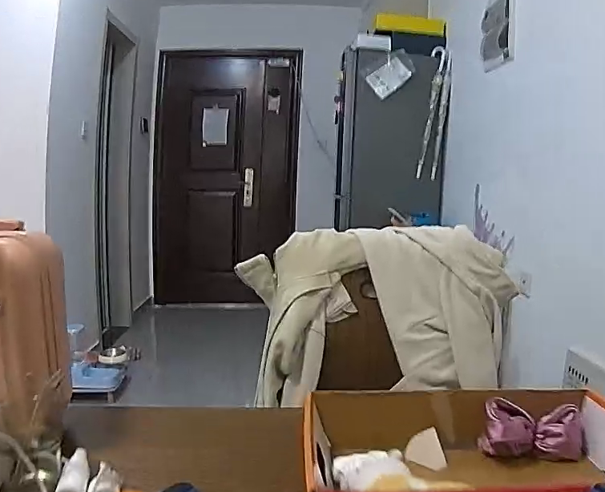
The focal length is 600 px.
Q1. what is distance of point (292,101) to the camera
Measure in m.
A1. Approximately 4.90 meters.

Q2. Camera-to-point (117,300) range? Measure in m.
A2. Approximately 4.18 meters.

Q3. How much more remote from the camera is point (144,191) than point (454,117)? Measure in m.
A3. Approximately 1.77 meters.

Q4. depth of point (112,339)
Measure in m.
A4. Approximately 3.93 meters.

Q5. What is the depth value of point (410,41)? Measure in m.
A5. Approximately 3.19 meters.

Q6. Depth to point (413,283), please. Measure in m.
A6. Approximately 1.28 meters.

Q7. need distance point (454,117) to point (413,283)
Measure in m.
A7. Approximately 2.00 meters.

